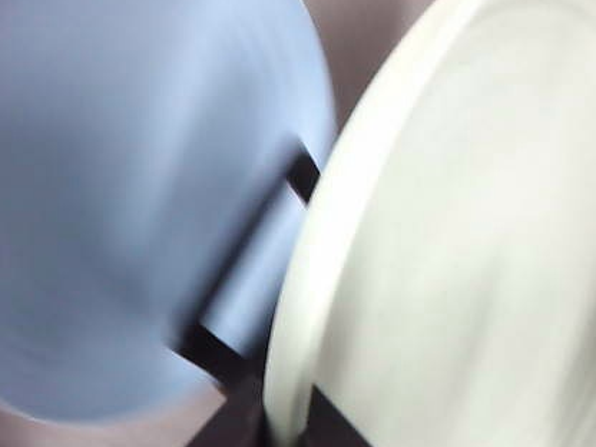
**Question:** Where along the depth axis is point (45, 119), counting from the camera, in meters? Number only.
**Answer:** 0.242

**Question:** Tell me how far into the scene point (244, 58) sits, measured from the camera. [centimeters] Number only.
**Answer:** 29.4

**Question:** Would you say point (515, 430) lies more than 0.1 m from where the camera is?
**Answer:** Yes.

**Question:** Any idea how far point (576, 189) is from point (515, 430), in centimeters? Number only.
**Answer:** 7.1

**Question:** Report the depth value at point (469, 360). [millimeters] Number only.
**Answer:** 172

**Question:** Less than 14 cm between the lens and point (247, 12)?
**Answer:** No.

